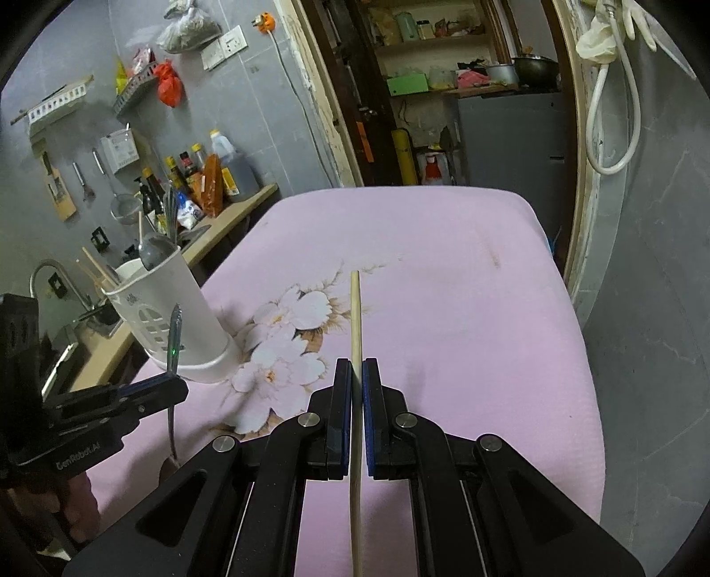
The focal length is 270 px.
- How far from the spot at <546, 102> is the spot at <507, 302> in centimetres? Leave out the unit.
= 101.5
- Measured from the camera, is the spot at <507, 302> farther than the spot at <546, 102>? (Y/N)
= N
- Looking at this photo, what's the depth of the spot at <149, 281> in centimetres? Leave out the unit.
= 18.1
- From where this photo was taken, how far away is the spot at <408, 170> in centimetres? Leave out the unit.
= 154.3
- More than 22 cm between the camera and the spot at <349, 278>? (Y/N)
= Y
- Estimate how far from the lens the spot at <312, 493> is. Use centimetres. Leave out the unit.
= 14.5
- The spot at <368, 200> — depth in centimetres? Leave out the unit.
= 43.7
